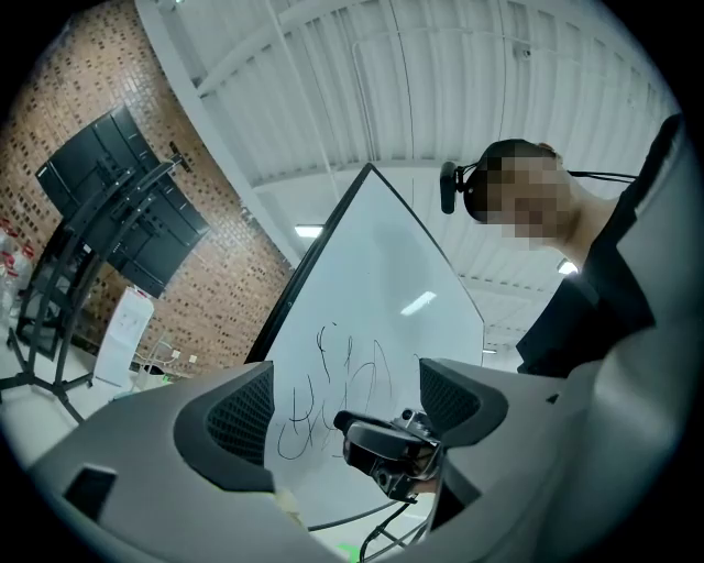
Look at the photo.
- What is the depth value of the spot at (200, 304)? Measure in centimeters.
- 158.5 centimeters
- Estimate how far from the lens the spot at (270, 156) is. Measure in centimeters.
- 165.5 centimeters
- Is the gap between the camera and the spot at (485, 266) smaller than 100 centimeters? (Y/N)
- N
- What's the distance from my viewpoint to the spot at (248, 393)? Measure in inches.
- 2.2 inches
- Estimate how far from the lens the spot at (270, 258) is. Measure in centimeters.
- 253.7 centimeters
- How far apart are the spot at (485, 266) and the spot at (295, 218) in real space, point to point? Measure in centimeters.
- 294.6 centimeters
